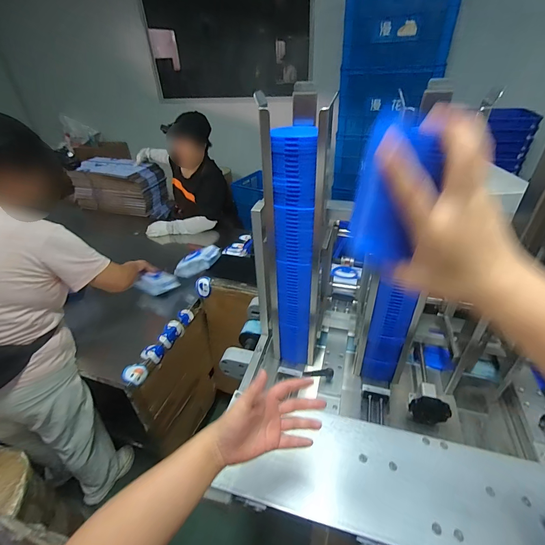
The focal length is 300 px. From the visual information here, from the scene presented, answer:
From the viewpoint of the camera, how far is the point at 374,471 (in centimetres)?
51.6

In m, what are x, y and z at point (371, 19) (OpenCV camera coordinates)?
(0.709, -1.809, 2.163)

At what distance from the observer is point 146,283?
1.255 metres

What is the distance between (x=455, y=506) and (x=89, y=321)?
1278mm

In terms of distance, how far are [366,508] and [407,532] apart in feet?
0.203

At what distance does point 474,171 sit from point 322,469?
1.702 ft

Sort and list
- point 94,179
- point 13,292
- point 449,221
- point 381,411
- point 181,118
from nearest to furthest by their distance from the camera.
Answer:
point 449,221
point 381,411
point 13,292
point 181,118
point 94,179

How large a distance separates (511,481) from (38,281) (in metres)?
1.094

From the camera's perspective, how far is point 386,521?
46.5 centimetres

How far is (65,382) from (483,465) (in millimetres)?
1060

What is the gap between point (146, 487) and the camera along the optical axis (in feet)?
1.161

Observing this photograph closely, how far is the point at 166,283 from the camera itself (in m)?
1.280

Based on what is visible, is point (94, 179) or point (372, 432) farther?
point (94, 179)

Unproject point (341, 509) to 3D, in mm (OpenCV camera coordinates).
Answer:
(110, 377, 483)

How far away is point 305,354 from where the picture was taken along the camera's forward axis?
724mm

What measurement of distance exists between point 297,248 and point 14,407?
0.906 m

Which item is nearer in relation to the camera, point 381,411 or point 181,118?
point 381,411

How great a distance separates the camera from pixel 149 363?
1009 millimetres

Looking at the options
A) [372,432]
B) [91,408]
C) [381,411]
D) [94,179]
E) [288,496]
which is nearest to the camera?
[288,496]

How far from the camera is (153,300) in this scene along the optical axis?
1.281 m

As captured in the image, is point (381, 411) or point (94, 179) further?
point (94, 179)

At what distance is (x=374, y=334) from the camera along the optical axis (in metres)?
0.637

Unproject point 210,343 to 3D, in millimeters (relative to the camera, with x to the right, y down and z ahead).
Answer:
(-280, 320, 1359)
